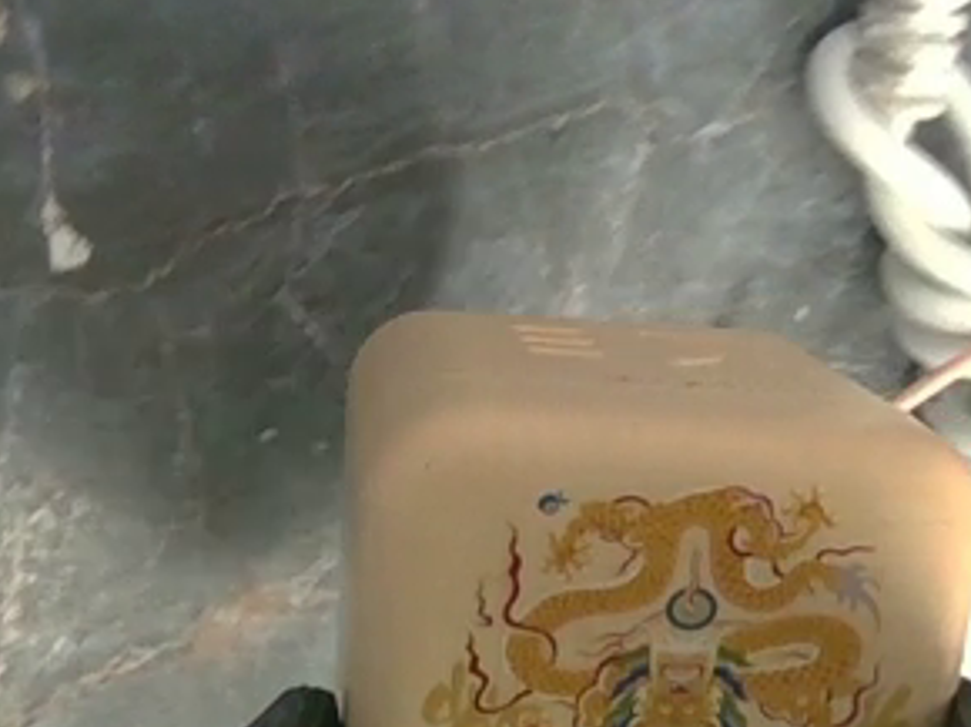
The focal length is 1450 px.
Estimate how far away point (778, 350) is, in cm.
15.1
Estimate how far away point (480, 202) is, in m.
0.19
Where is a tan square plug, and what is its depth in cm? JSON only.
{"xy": [664, 537], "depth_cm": 12.1}
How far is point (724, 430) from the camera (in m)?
0.12
